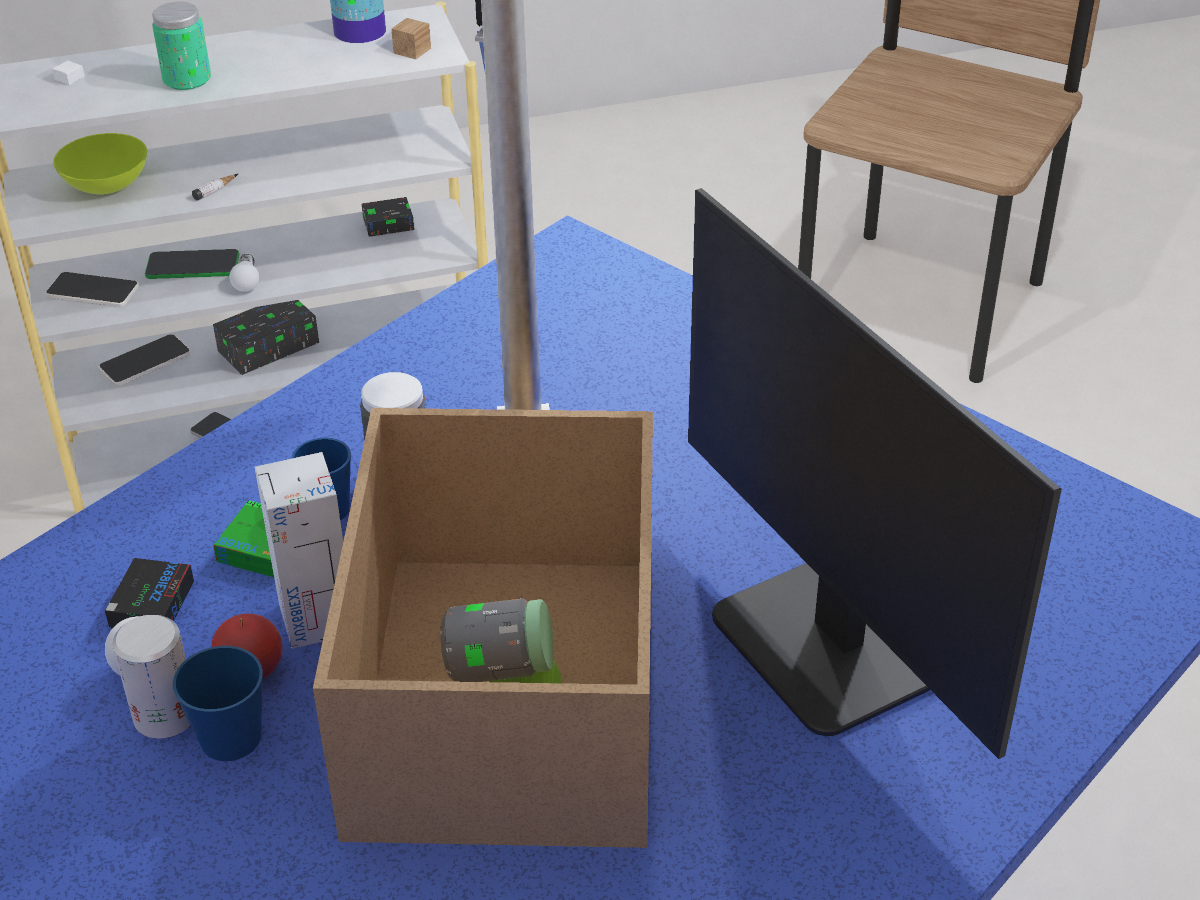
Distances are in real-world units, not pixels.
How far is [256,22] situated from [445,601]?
2.383 m

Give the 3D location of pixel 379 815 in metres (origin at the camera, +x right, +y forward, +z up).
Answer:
(-0.211, 1.680, -0.349)

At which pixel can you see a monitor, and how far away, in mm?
[859, 501], 1723 mm

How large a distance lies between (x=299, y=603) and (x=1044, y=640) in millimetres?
803

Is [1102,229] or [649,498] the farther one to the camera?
[1102,229]

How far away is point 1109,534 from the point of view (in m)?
2.032

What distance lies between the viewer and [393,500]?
1.942 meters

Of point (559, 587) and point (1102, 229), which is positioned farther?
point (1102, 229)

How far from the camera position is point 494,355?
230.7 cm

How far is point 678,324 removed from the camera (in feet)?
7.729

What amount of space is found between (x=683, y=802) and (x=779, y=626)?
257 mm

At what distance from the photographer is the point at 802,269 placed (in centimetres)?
353.6

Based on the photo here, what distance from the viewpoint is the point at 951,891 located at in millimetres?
1657

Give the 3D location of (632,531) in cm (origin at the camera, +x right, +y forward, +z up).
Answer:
(3.6, 196.1, -9.1)

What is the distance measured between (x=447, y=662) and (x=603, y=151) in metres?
2.639

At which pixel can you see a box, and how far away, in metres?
(150, 590), 1.938 metres

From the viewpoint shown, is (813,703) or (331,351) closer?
(813,703)

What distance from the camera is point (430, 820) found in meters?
1.682

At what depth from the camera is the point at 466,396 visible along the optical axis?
224.1 centimetres
